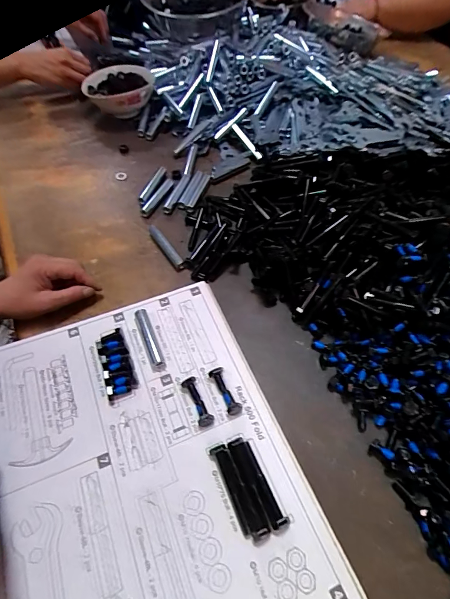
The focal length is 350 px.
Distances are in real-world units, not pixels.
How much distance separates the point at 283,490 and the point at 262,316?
21.9 centimetres

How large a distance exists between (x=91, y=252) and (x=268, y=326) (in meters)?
0.292

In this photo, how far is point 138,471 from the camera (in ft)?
1.137

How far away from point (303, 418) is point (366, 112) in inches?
24.39

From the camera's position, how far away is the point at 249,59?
68.6cm

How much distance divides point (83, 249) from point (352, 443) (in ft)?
1.511

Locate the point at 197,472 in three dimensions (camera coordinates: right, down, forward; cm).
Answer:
(-2.7, 17.2, 34.8)

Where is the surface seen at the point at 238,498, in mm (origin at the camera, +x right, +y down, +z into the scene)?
(13, 189, 333)

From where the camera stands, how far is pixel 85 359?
1.341 feet

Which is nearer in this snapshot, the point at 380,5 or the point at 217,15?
the point at 217,15

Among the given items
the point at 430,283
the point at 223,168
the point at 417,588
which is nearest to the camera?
the point at 417,588

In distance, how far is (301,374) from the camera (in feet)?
1.462

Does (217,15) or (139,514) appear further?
(217,15)

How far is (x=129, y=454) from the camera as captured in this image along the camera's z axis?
0.355 meters

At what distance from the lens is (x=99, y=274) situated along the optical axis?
0.520 m

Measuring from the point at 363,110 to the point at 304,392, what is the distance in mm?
591

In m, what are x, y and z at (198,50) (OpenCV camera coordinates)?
(-0.054, -0.510, 0.719)

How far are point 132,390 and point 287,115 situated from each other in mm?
596

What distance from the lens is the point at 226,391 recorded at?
39.1 centimetres

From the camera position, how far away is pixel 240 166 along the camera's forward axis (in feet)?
2.207

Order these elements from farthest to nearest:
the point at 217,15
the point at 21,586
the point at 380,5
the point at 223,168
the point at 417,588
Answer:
the point at 380,5
the point at 217,15
the point at 223,168
the point at 417,588
the point at 21,586

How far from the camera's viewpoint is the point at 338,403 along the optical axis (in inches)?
16.82
